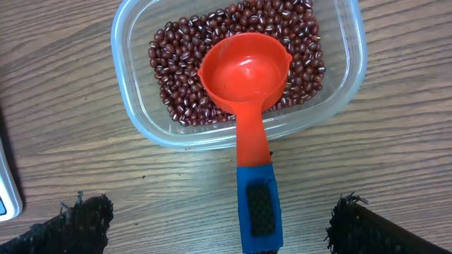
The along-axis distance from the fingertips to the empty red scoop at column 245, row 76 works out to 112 millimetres.
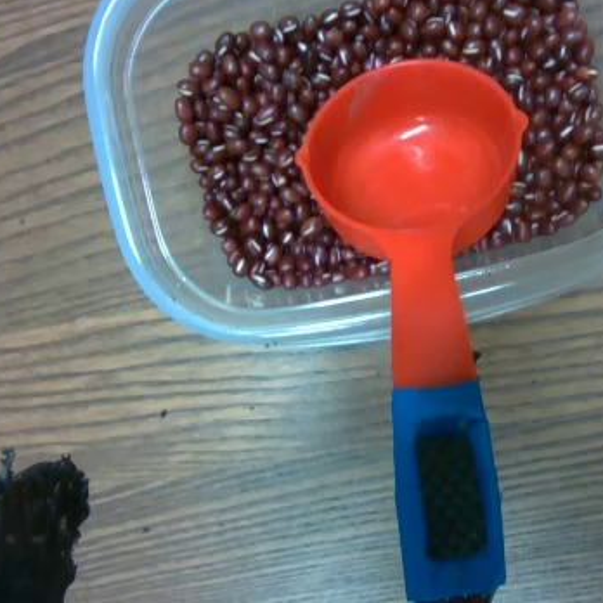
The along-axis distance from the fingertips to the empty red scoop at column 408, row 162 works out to 113 millimetres.
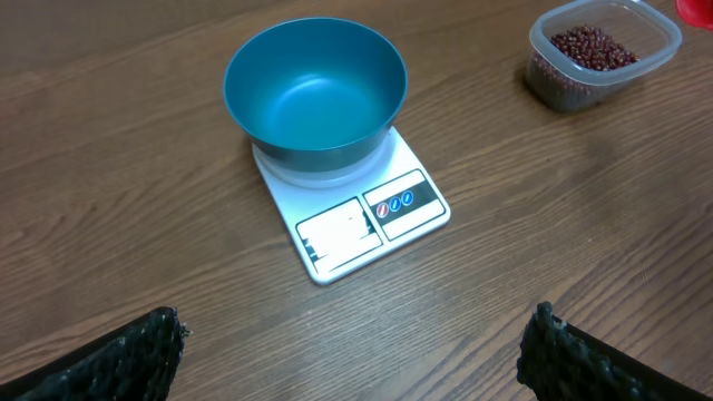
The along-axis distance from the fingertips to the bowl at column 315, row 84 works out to 348 millimetres.
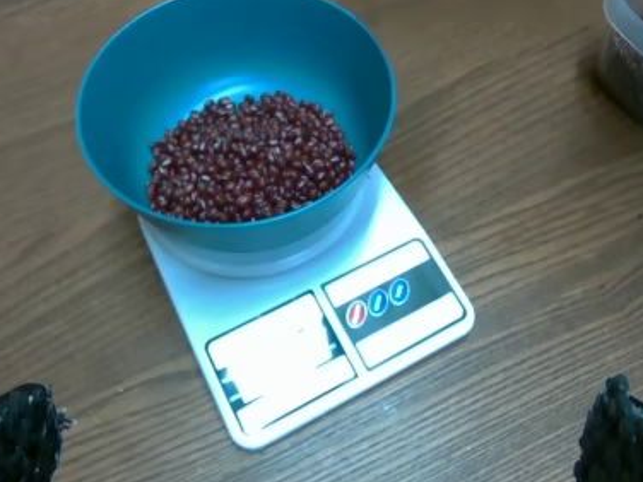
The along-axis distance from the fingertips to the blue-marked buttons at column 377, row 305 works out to 196 millimetres.
